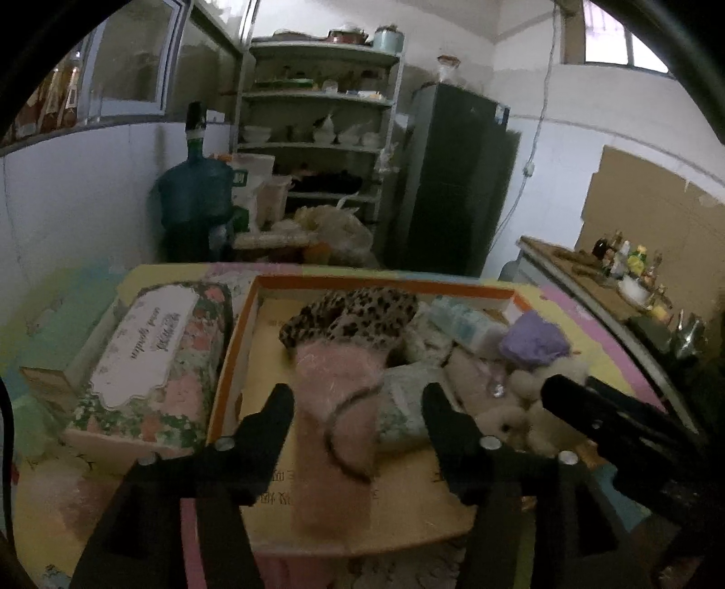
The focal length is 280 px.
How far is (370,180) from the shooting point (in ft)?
5.99

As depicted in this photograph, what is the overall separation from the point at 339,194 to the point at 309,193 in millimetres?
203

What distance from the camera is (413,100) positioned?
1557 millimetres

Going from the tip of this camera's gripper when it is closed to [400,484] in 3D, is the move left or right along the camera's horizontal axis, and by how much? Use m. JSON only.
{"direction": "right", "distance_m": 0.024}

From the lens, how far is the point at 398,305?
0.19m

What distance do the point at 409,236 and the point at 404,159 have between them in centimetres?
60.5

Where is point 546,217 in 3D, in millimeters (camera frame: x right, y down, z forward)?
(1177, -625, 1385)

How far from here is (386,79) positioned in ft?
4.82

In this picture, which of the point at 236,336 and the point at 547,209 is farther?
the point at 547,209

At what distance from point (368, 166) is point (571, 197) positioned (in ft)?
4.60

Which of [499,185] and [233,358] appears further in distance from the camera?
[499,185]

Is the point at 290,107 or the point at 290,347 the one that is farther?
the point at 290,107

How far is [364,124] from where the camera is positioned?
157.6 cm

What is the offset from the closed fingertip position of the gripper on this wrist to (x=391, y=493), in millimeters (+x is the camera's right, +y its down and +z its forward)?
(18, 66, 4)

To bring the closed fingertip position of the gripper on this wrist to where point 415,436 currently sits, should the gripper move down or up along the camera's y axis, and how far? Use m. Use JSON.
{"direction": "down", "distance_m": 0.034}

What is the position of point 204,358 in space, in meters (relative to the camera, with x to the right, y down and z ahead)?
(-0.088, 0.024, 0.138)

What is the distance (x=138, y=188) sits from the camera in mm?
554

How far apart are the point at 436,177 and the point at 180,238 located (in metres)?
1.48

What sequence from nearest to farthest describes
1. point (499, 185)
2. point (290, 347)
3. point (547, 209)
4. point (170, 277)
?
point (290, 347) < point (170, 277) < point (547, 209) < point (499, 185)

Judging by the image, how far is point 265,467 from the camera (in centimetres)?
7.0

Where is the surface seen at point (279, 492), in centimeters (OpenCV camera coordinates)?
(-4.4, 9.6, 12.5)

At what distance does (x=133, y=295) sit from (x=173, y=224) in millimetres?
641

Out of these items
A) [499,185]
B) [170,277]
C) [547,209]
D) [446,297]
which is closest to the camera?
[446,297]

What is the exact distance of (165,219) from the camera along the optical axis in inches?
28.10

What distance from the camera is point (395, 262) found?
6.485ft

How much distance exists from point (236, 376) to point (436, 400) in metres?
0.14

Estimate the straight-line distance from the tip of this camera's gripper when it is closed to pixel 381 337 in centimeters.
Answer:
5.4
